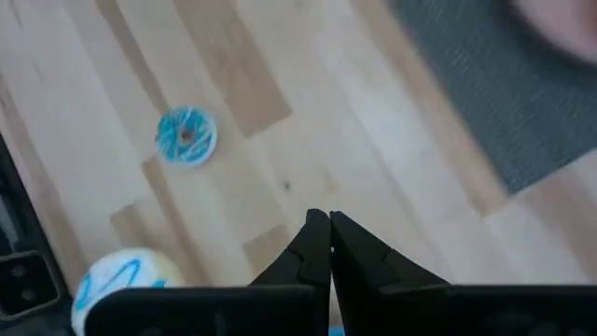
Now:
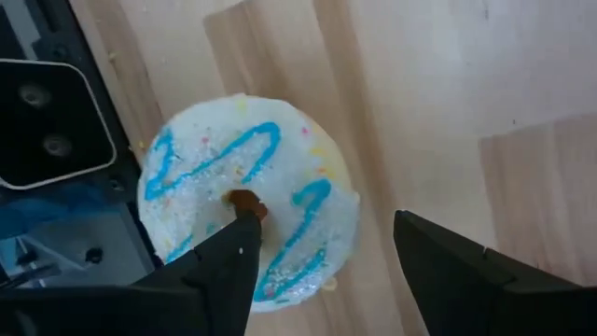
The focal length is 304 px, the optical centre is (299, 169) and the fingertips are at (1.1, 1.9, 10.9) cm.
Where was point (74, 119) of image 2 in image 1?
[38, 279]
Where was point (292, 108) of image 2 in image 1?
[149, 250]
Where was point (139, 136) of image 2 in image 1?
[72, 282]
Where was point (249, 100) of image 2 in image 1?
[128, 250]
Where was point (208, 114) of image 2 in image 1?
[108, 261]
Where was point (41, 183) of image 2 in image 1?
[21, 313]
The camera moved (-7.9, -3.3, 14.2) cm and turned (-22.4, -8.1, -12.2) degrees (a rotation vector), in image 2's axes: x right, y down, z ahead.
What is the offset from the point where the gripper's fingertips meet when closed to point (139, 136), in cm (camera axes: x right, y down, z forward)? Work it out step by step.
Same point in image 1: (72, 282)
Lens distortion: small, but the point shifts too little to triangulate reliably
Depth by eye ≈ 13.6 cm
Right of the camera = (x - centre x) × depth / focal length = (139 - 299) × 13.6 / 304 = -7.2 cm
Down from the camera = (y - centre y) × depth / focal length = (136 - 169) × 13.6 / 304 = -1.5 cm
Offset = (right, down, depth) - fingertips = (-7.2, -1.5, 13.6) - (1.1, 1.9, 10.9) = (-8.3, -3.4, 2.7) cm
Is that point where the fingertips would close? no
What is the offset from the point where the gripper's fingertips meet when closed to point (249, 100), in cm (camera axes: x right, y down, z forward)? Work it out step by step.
Same point in image 1: (128, 250)
Lens distortion: too large to triangulate
Depth by eye ≈ 9.7 cm
Right of the camera = (x - centre x) × depth / focal length = (249 - 299) × 9.7 / 304 = -1.6 cm
Down from the camera = (y - centre y) × depth / focal length = (100 - 169) × 9.7 / 304 = -2.2 cm
Offset = (right, down, depth) - fingertips = (-1.6, -2.2, 9.7) - (1.1, 1.9, 10.9) = (-2.7, -4.1, -1.2) cm
Is that point where the fingertips would close? no
